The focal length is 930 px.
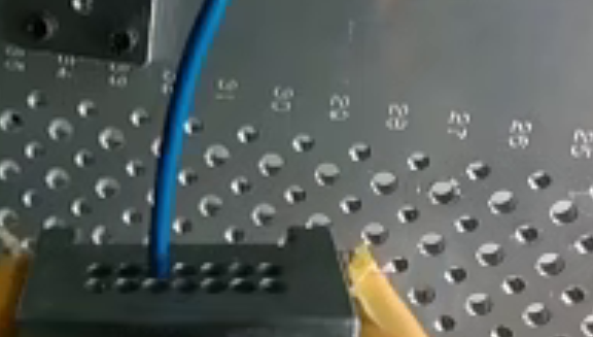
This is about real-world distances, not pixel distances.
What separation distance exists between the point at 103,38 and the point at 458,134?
5.01 inches

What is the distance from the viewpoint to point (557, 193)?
1.091ft

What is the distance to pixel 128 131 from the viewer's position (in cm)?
33.8

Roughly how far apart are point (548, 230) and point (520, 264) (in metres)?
0.016

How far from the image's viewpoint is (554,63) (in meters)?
0.318

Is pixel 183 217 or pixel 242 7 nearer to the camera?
pixel 242 7

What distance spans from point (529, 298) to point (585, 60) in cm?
8.7

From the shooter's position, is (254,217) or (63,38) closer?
(63,38)

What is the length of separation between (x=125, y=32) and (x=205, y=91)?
0.117ft

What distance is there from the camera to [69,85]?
0.334 meters

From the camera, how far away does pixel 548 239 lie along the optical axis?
33.9cm

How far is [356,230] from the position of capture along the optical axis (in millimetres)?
343

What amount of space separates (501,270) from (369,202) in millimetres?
52

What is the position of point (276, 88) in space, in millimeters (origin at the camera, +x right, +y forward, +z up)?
(-7, 328, 28)

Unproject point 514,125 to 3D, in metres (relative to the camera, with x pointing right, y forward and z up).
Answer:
(0.072, 0.326, 0.015)

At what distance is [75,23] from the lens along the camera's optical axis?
1.052 ft

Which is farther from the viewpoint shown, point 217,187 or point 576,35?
point 217,187

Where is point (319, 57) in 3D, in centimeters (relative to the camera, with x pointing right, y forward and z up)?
(0.8, 32.3, 3.8)

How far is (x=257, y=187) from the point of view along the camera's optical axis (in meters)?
0.341

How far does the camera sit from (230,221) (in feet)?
1.136

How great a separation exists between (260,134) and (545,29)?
100mm
